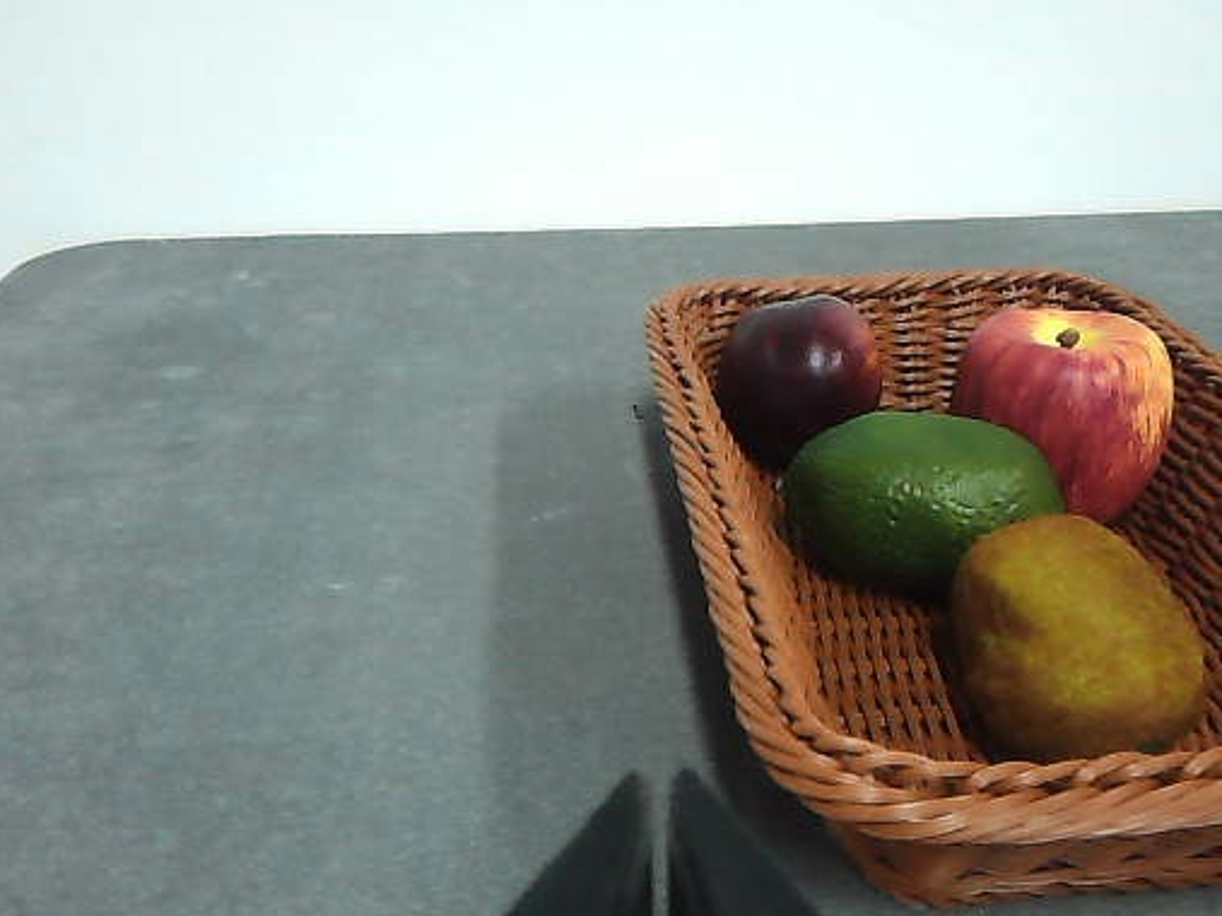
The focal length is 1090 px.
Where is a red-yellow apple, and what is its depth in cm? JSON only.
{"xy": [1068, 398], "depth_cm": 34.0}
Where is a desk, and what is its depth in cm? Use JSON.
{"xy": [235, 635], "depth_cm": 34.2}
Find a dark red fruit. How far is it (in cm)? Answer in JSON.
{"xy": [801, 372], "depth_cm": 38.1}
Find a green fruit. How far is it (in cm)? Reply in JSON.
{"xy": [921, 495], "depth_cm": 31.4}
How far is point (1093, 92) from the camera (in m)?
0.709
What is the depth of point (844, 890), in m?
0.261
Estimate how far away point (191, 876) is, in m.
0.263
